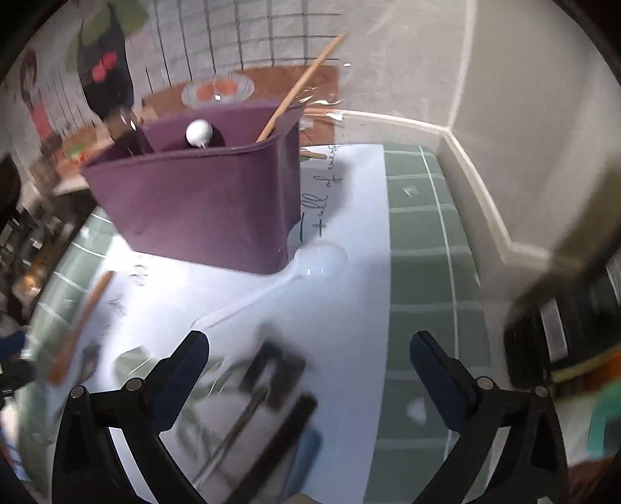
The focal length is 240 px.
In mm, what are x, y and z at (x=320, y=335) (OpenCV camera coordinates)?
(7, 49, 158)

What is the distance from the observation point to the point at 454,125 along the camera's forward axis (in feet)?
0.730

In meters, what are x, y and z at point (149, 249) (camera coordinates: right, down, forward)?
(-0.156, -0.013, 0.195)

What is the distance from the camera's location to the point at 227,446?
113 millimetres

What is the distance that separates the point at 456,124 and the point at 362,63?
13.6 cm

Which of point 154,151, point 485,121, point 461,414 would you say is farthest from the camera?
point 154,151

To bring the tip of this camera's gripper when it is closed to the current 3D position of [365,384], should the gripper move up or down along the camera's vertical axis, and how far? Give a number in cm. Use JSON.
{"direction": "down", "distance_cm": 4.1}

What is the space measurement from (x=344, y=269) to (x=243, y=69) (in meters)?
0.277

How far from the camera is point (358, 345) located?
0.152m

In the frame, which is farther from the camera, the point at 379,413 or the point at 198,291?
the point at 198,291

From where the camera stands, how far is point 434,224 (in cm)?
18.9

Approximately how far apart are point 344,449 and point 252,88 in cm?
37.9

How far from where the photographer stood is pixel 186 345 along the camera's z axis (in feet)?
0.282

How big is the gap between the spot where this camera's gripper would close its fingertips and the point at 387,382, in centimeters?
6.4

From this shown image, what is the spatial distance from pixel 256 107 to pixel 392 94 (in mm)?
183

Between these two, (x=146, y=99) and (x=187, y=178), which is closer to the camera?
(x=187, y=178)

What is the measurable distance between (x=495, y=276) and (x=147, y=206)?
0.264 metres

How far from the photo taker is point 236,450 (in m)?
0.112

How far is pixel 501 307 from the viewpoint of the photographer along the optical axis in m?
0.159

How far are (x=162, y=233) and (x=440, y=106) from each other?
1.095ft

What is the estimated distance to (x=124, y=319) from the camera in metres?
0.164

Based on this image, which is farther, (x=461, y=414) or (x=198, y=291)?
(x=198, y=291)

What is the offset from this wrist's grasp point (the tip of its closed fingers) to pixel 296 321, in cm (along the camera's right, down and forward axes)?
(-1.1, 0.5, 3.5)

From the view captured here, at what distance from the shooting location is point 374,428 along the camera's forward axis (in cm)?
11.9

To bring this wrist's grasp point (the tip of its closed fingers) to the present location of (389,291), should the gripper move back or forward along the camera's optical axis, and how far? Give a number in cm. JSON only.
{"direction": "forward", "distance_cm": 4.1}

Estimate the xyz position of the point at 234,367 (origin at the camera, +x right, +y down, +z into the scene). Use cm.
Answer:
(-5.1, 7.1, 14.6)

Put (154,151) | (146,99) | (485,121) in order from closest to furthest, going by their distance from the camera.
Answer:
(485,121) < (154,151) < (146,99)
